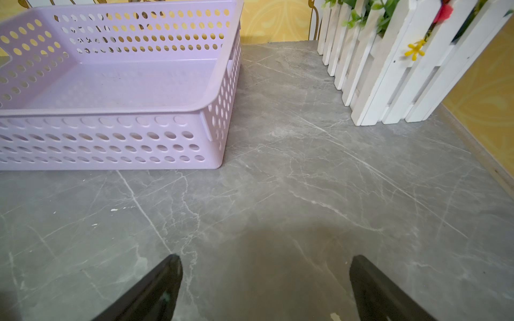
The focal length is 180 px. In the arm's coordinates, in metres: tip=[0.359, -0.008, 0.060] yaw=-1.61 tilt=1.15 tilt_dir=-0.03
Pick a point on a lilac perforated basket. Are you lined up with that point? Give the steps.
Lilac perforated basket: pixel (118, 78)
Spot straight below the gripper: (264, 281)
Offset right in the picture ≈ -0.245 m
Offset up in the picture ≈ 0.271 m
Picture right, in the arm's axes = (cos(yaw), sin(yaw)) = (cos(-1.61), sin(-1.61)) = (-0.039, -0.999)
Picture up, in the arm's axes = (-sin(yaw), cos(yaw)) = (0.999, -0.039)
Move = offset right × picture right + offset up × picture up = -0.245 × (-0.039, -0.999) + 0.271 × (0.999, -0.039) = (0.280, 0.234) m
Goal = tip + move = (0.359, -0.008) + (0.280, 0.234) = (0.639, 0.226) m
Distance to move = √(0.280² + 0.234²) = 0.365 m
Lined up (within 0.02 m)? 0.365 ≥ 0.02, so no
